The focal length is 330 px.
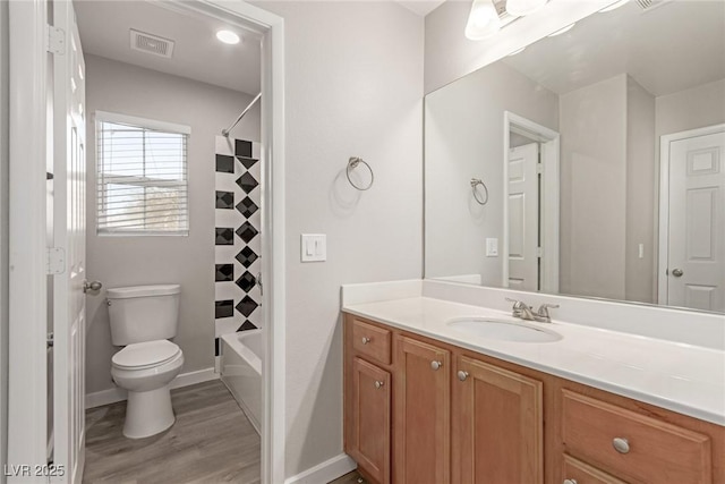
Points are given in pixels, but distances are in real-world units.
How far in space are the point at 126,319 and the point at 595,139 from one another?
2949 mm

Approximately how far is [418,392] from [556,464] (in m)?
0.50

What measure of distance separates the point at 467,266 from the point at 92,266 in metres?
2.56

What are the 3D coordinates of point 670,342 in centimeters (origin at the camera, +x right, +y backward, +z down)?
(101, -108, 33)

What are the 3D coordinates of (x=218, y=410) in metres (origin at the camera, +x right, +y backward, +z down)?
(-1.01, -2.29, 1.18)

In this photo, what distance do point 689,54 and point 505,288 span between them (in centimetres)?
108

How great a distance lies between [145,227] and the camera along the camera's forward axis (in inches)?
101

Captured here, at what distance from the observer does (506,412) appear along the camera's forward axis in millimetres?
973

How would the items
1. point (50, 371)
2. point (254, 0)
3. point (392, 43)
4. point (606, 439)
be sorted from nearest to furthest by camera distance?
point (606, 439) → point (50, 371) → point (254, 0) → point (392, 43)

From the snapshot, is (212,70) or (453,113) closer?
(453,113)

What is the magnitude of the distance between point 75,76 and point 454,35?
1.82 meters

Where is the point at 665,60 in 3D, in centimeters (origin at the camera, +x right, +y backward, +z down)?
(107, -116, -64)

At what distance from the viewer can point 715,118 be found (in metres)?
1.04

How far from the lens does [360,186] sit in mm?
1755

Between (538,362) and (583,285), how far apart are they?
25.0 inches

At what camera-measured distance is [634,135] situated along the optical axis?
3.96 ft

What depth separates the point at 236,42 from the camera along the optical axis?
221cm

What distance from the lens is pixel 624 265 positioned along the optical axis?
1236 mm

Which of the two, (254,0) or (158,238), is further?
(158,238)

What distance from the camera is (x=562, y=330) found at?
1.26 metres

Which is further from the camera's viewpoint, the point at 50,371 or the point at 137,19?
the point at 137,19

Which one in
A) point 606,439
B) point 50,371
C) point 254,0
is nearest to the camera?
point 606,439

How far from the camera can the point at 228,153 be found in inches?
116
